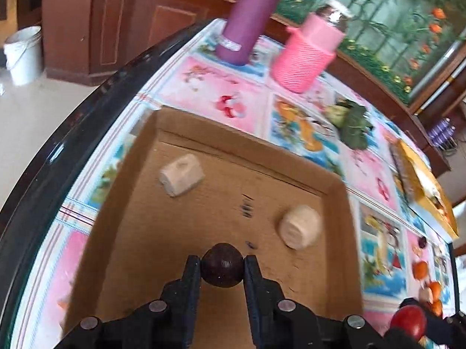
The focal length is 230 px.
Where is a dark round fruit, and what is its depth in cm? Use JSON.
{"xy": [222, 265], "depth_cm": 11.6}
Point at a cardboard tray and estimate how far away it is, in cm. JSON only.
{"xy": [134, 160], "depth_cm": 16.7}
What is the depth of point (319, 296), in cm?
18.8
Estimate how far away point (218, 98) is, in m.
0.276
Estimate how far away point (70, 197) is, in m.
0.155
